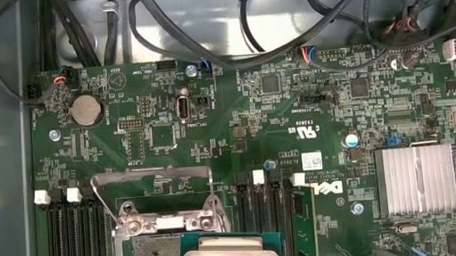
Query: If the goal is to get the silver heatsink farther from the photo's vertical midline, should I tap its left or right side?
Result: Left.
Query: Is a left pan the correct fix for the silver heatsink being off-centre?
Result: No.
